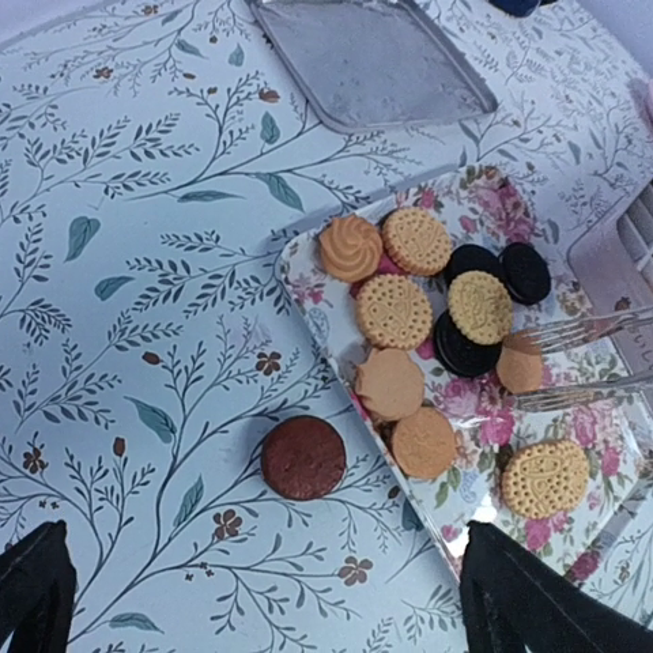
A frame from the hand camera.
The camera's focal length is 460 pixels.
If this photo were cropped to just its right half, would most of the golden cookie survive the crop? yes
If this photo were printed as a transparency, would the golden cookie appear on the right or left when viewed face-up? right
